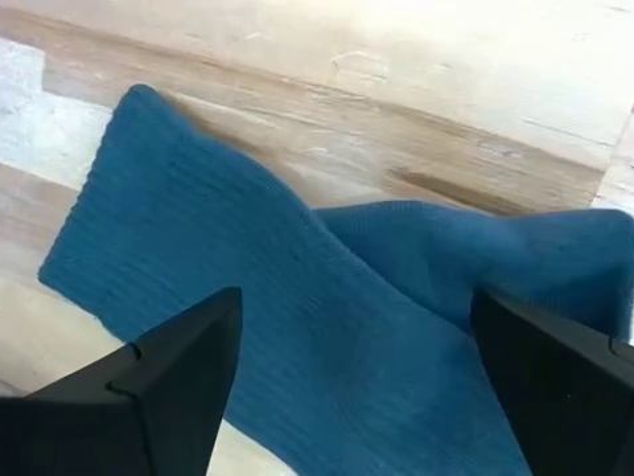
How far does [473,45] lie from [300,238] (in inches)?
2.88

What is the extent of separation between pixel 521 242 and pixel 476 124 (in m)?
0.036

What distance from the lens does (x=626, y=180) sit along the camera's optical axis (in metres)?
0.115

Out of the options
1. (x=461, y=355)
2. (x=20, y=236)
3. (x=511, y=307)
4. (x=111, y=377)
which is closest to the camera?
(x=111, y=377)

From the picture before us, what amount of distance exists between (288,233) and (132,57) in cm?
7.8

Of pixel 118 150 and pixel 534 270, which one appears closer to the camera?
pixel 534 270

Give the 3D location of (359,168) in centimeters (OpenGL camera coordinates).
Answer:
(1.3, 2.1, -13.1)

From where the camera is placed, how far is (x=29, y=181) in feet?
0.517

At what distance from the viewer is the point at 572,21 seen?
110 mm

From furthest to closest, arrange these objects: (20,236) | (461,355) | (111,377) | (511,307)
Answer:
(20,236), (461,355), (511,307), (111,377)

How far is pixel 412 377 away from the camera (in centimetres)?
12.3

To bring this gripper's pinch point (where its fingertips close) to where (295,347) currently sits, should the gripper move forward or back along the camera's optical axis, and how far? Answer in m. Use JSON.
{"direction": "forward", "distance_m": 0.025}

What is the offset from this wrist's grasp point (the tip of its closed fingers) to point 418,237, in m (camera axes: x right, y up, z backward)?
(0.014, 0.018, -0.007)

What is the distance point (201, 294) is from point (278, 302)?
30 millimetres

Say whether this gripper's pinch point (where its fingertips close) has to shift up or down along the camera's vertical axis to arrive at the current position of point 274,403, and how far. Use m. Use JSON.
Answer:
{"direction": "down", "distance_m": 0.036}

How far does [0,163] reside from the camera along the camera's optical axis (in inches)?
6.26

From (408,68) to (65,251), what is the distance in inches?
5.24

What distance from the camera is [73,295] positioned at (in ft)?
0.516

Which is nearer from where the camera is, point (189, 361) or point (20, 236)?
point (189, 361)

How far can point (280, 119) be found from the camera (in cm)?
13.3

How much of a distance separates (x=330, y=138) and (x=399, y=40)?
34mm

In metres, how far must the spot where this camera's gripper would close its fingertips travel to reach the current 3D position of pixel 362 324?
0.018

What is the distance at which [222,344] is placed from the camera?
8.8 centimetres

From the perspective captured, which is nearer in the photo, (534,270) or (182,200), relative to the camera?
(534,270)

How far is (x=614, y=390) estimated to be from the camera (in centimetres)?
6.2

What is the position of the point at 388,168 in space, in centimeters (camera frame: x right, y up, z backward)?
(2.2, 2.1, -12.9)

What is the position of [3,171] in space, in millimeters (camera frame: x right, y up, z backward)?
(-116, 25, -159)
